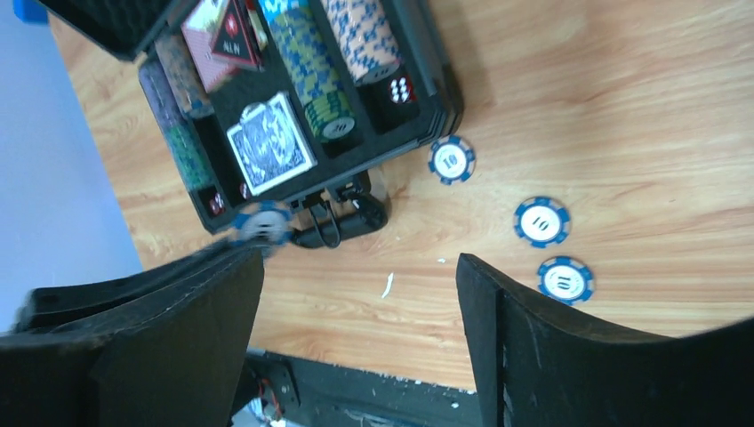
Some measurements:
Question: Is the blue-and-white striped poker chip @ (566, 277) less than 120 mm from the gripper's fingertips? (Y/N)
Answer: N

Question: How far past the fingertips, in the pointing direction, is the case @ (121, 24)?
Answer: about 335 mm

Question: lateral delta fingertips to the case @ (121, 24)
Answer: left 269 mm

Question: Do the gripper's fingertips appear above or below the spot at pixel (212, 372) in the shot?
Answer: above

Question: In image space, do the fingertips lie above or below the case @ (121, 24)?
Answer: below

